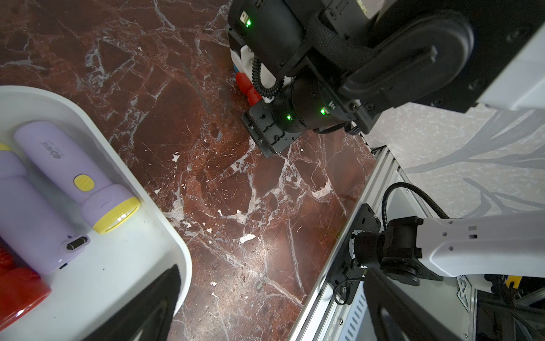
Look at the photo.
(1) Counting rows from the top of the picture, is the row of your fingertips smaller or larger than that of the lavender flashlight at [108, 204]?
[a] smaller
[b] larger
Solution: b
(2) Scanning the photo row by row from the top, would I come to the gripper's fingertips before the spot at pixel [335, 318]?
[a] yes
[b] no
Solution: a
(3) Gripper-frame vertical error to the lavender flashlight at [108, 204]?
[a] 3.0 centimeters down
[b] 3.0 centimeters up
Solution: a
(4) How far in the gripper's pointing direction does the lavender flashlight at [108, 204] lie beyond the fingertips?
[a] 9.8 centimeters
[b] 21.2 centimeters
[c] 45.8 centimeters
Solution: a
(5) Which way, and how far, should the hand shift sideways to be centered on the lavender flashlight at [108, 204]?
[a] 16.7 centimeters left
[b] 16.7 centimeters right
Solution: a
